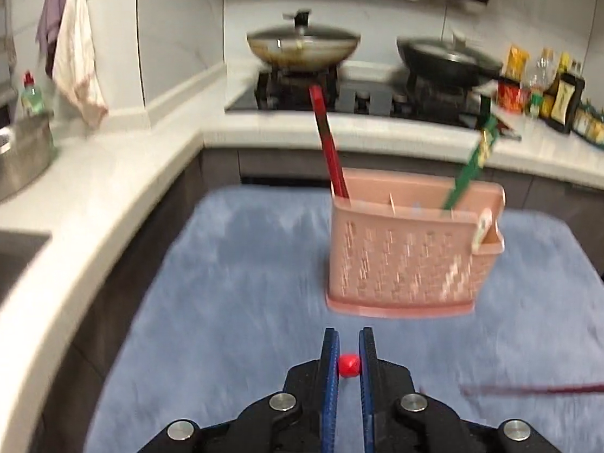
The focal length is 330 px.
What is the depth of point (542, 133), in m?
0.88
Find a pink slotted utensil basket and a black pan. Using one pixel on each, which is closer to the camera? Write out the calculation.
Pink slotted utensil basket: at (403, 256), depth ≈ 32.5 cm
Black pan: at (442, 63), depth ≈ 74.7 cm
Depths: 32.5 < 74.7
Closer: pink slotted utensil basket
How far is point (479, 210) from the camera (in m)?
0.36
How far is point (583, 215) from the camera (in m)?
0.81
